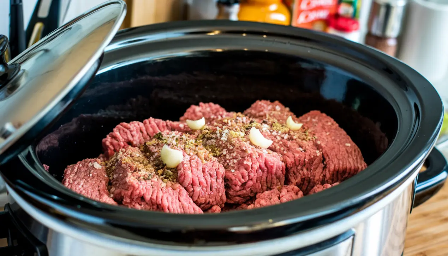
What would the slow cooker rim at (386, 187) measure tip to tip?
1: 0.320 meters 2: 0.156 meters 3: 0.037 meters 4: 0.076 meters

1

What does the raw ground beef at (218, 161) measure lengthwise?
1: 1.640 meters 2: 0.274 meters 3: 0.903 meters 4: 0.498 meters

2

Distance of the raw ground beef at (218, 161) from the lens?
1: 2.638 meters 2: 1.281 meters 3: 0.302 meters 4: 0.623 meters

4

